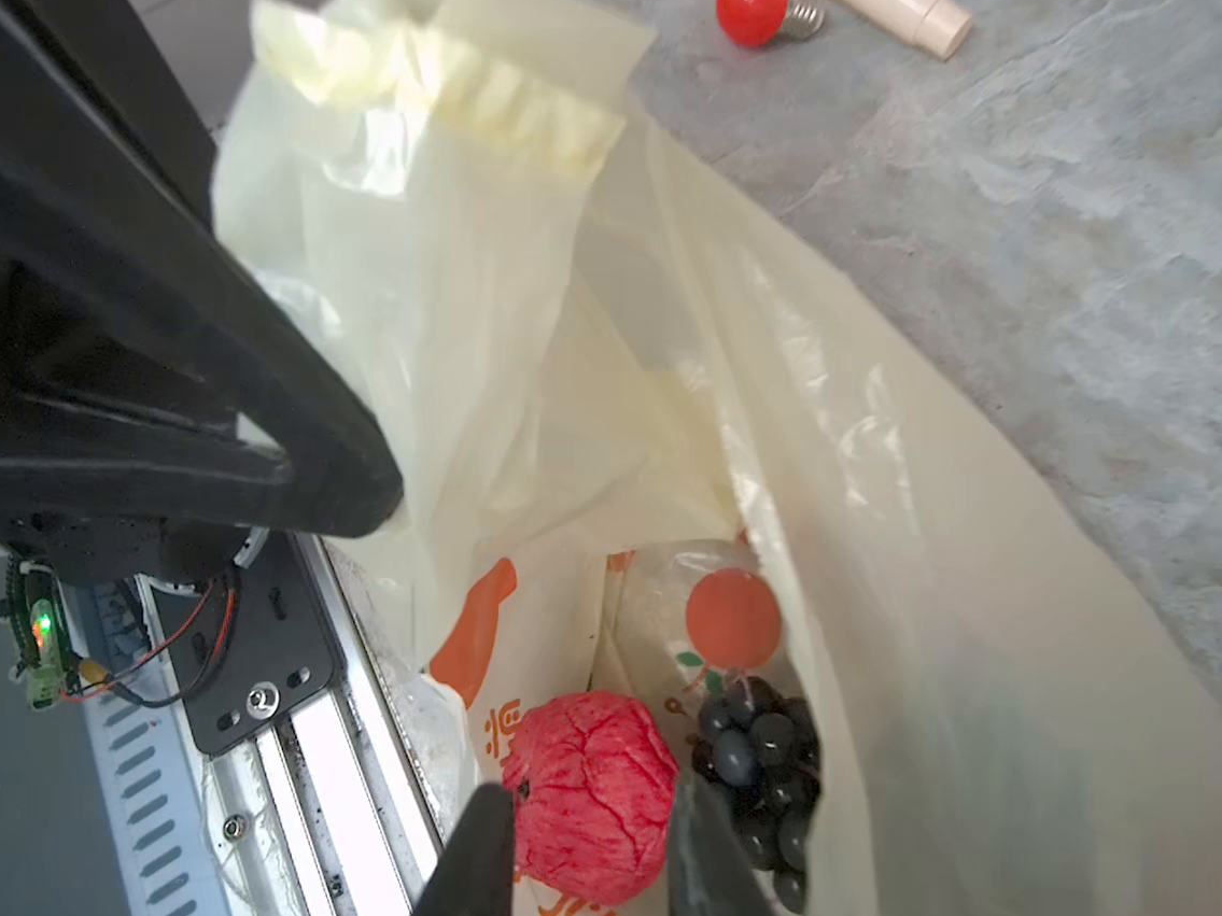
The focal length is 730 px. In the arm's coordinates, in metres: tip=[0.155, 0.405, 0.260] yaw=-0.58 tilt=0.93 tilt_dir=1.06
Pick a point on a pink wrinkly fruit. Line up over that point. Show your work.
Pink wrinkly fruit: pixel (590, 845)
Going straight down, the gripper lands at: (634, 795)
Offset right in the image ≈ -0.015 m
Offset up in the image ≈ -0.015 m
Image right, in the arm's axes = (cos(yaw), sin(yaw)) = (cos(-0.58), sin(-0.58)) = (0.836, -0.548)
Image up, in the arm's axes = (-sin(yaw), cos(yaw)) = (0.548, 0.836)
Move = offset right × image right + offset up × image up = -0.015 × (0.836, -0.548) + (-0.015) × (0.548, 0.836) = (-0.021, -0.004) m
New position = tip + move = (0.155, 0.405) + (-0.021, -0.004) = (0.134, 0.401) m
Distance to move = √((-0.021)² + (-0.004)²) = 0.021 m
Lined up to begin with (within 0.02 m)? 0.021 ≥ 0.02, so no
